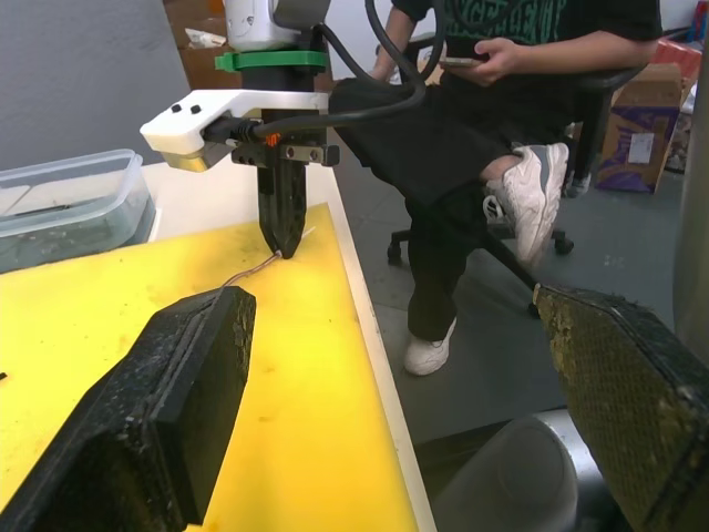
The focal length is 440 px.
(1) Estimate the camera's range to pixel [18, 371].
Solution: 0.264m
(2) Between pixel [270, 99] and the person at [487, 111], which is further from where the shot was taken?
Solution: the person at [487, 111]
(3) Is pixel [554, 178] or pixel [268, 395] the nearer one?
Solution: pixel [268, 395]
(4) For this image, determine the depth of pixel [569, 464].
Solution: 0.285m
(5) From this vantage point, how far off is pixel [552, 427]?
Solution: 0.307m
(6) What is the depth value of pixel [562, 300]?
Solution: 0.089m
